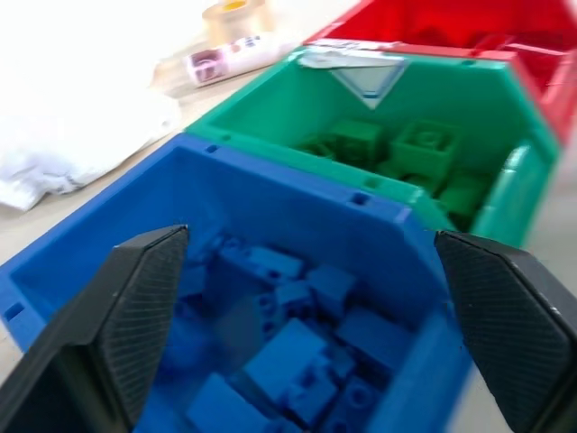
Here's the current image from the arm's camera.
the blue block seen at x=381, y=340 range from camera ... 0.158 meters
grip width for the small green block seen at x=424, y=151 ... 0.037 meters
the small green block seen at x=424, y=151 z-depth ... 0.211 meters
camera depth of the small blue brick seen at x=334, y=284 ... 0.174 meters
the small blue brick seen at x=334, y=284 width (real) ... 0.022 meters
